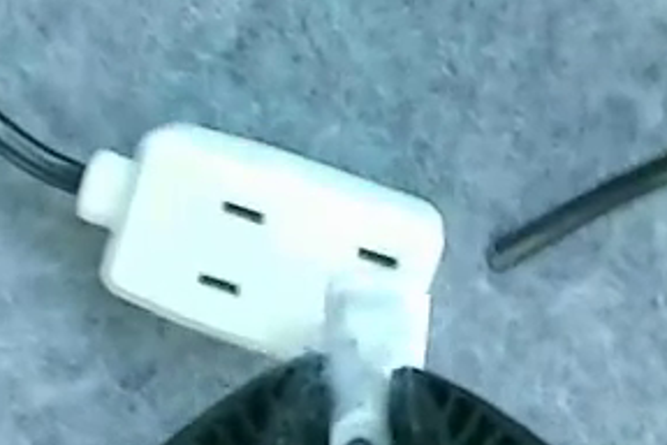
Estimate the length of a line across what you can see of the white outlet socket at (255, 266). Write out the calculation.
Actual size ≈ 2.9 cm
Edge pixels: (229, 340), (295, 153)
Size in pixels = √((295 − 229)² + (340 − 153)²) = 198 px
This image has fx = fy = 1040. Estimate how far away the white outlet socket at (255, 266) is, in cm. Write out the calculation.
Distance = focal length × actual size ÷ size in pixels = 1040 × 2.9 ÷ 198 = 15.2 cm
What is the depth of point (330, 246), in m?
0.147
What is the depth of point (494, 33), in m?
0.165
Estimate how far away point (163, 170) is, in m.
0.145
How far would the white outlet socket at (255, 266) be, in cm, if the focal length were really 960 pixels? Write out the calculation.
Distance = focal length × actual size ÷ size in pixels = 960 × 2.9 ÷ 198 = 14.1 cm
